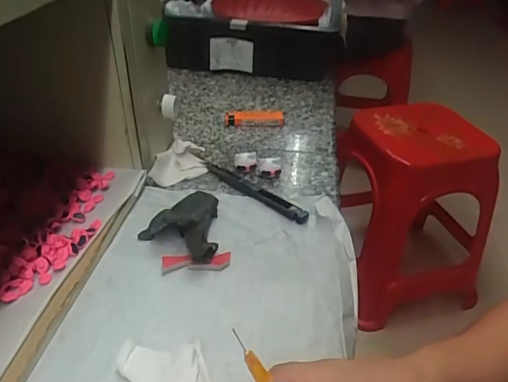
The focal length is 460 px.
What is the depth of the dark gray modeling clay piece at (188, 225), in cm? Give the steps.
Edges: (138, 234), (208, 234)
Actual span across the view ≈ 6.3 cm
Span in pixels = 208 − 138 = 70 px
Depth = focal length × actual span / span in pixels = 460 × 6.3 / 70 = 41.4 cm
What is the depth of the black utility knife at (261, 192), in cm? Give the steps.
Edges: (205, 165), (307, 220)
Actual span across the view ≈ 12.0 cm
Span in pixels = √((307 − 205)² + (220 − 165)²) = 116 px
Depth = focal length × actual span / span in pixels = 460 × 12.0 / 116 = 47.6 cm
